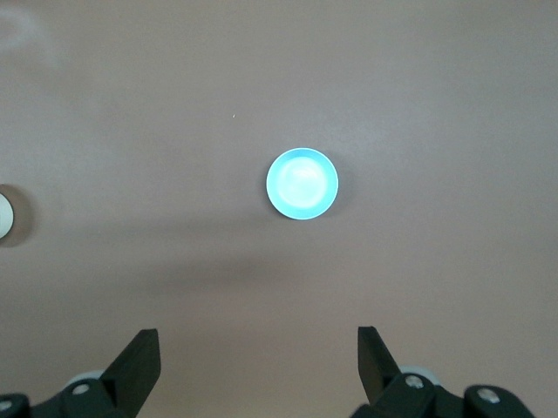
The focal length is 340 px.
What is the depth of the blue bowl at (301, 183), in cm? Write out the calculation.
Actual size ~ 12.2 cm
Edges: (266, 184), (338, 184)
Size in pixels = 338 - 266 = 72 px
Distance from the camera = focal length * actual size / size in pixels = 340 * 12.2 / 72 = 57.6 cm
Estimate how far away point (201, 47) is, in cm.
58.3
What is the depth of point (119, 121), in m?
0.605
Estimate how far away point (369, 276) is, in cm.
61.8
